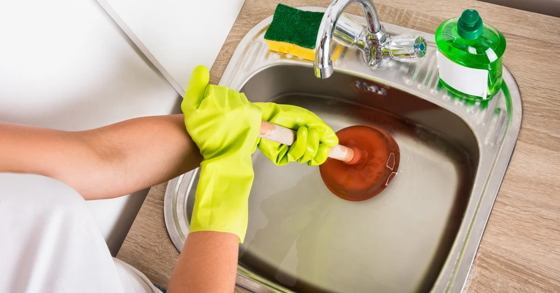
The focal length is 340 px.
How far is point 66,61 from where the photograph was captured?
59 cm

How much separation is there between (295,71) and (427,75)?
11.9 inches

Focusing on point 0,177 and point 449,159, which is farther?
point 449,159

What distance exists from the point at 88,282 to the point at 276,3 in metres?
0.72

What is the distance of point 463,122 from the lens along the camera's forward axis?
2.30ft

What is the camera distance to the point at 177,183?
765 millimetres

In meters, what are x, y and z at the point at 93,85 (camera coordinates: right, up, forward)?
(-0.35, 0.12, 0.65)

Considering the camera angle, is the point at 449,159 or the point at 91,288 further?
the point at 449,159

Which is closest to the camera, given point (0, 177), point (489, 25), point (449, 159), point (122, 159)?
point (0, 177)

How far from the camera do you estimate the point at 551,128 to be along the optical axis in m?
0.62

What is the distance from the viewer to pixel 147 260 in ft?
2.27

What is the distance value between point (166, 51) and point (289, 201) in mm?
456

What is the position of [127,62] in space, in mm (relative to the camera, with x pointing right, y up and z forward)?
(-319, 174, 717)

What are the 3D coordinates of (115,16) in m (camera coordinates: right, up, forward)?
(-0.30, 0.24, 0.63)

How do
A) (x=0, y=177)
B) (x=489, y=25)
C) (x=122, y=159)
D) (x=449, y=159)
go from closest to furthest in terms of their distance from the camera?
1. (x=0, y=177)
2. (x=122, y=159)
3. (x=489, y=25)
4. (x=449, y=159)

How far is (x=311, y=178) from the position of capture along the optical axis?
0.89 meters

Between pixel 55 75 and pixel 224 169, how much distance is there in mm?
329

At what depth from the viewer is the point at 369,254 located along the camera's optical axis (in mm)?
775

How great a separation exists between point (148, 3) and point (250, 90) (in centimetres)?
30

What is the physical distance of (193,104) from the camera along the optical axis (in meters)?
0.57

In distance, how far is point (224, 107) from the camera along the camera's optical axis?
56 centimetres

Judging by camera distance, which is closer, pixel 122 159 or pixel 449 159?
pixel 122 159

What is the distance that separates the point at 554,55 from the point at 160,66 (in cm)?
79
